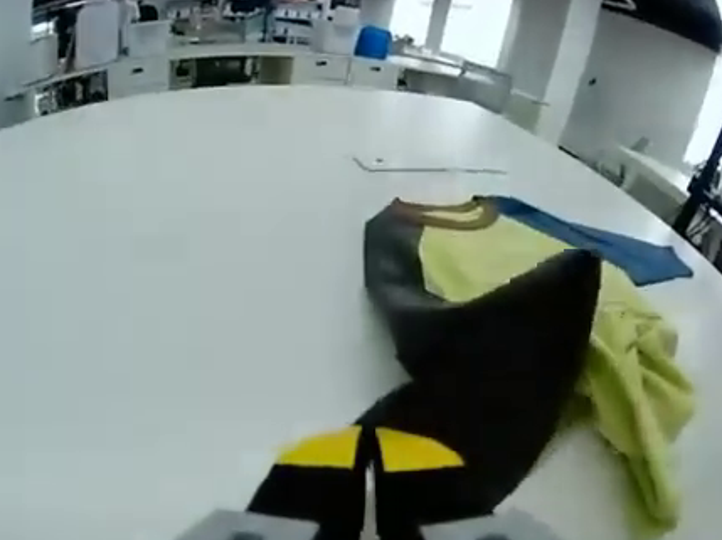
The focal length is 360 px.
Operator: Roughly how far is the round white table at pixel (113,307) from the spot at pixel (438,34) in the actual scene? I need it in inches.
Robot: 275.1
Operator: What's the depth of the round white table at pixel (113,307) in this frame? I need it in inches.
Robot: 8.3
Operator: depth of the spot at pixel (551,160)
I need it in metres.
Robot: 0.746
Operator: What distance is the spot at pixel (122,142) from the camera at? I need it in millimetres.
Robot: 452
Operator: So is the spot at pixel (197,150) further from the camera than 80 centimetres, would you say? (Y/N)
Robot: N
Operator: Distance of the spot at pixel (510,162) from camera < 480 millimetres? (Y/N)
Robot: N
